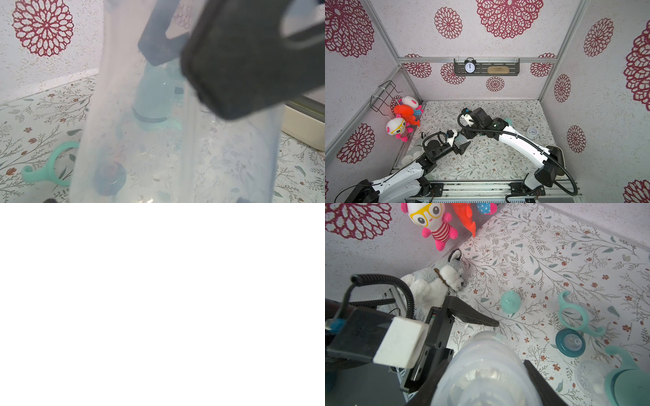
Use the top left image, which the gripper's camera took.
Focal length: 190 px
Please compare the point at (x=80, y=54) and the point at (x=82, y=108) and say which is nearer to the camera. Reply in plain English.
Answer: Looks like the point at (x=82, y=108).
How far does the point at (x=316, y=186) lie from the point of view of this shot? Reply in plain English.
Answer: Looks like 38.4 cm.
Less than 30 cm between the lens and the point at (x=277, y=153)?
Answer: no
Which lies at the greater depth: the point at (x=28, y=124) or the point at (x=309, y=139)? Reply in plain English.
Answer: I'd go with the point at (x=309, y=139).
Length of the straight line joining the point at (x=28, y=124) and the point at (x=277, y=153)? Reply in plain English.
Answer: Somewhere around 57.7 cm.
How distant is the point at (x=80, y=54) from the point at (x=309, y=139)? Reply in plain English.
Answer: My estimate is 70.5 cm.
